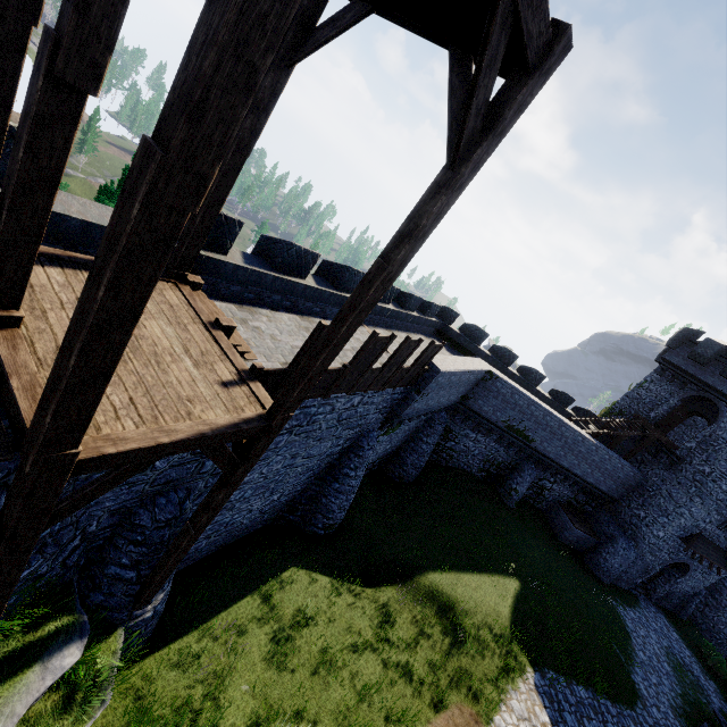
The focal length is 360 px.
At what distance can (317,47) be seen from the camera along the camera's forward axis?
559cm

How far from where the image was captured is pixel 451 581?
16.5m

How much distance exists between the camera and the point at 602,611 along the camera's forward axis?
2109 cm

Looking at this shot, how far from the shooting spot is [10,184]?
3.41 meters

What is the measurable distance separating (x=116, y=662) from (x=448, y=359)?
1357 centimetres

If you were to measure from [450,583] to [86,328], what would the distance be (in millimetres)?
17991

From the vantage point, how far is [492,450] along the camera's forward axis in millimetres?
24297

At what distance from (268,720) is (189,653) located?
2581 mm

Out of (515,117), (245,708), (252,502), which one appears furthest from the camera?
(252,502)

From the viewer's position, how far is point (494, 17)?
3125mm

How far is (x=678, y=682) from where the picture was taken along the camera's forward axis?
20641 mm

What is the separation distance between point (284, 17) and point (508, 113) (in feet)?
9.59

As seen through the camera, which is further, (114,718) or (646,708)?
(646,708)

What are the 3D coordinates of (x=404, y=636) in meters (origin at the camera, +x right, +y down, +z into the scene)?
(1.53, 10.11, 13.45)

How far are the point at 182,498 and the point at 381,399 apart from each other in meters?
7.00

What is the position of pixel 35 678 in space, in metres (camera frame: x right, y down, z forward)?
(-5.01, 4.82, 5.56)

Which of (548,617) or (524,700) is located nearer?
(524,700)

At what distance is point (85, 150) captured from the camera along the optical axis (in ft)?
239

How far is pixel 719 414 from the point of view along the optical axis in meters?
24.6

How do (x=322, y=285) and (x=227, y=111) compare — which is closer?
(x=227, y=111)

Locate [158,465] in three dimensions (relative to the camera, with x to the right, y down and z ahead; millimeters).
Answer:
(-3801, 1885, 6738)

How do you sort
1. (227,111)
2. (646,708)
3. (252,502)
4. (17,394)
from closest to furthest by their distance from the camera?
1. (227,111)
2. (17,394)
3. (252,502)
4. (646,708)

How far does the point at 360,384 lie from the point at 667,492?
26749mm
